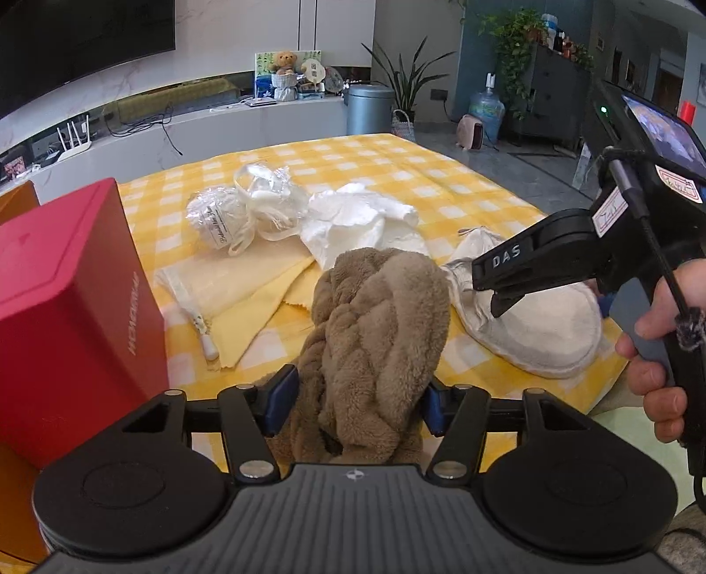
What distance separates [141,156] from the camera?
46.49 inches

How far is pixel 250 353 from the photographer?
0.20 m

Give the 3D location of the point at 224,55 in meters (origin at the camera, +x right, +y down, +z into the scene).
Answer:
(-0.664, -1.216, 1.252)

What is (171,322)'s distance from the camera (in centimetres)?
21.1

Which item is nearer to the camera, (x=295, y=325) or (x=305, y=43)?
(x=295, y=325)

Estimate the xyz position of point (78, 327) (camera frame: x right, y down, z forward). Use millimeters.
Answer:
(-95, 11, 83)

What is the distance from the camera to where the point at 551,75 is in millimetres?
1881

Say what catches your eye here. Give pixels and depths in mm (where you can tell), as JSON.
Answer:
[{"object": "fuzzy brown towel", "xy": [380, 336]}, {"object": "yellow-checked counter", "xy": [441, 177], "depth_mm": 433}]

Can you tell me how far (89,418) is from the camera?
10.7 centimetres

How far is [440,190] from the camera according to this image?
0.39 metres

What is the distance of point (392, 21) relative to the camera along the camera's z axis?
1490mm

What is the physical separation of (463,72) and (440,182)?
220.9 centimetres

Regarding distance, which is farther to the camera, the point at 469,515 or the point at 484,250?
the point at 484,250

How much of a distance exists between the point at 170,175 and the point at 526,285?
0.48m

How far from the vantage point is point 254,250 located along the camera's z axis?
0.894 ft

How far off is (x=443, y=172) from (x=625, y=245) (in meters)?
0.37

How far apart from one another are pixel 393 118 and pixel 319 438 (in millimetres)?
1803

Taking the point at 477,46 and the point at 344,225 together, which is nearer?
the point at 344,225
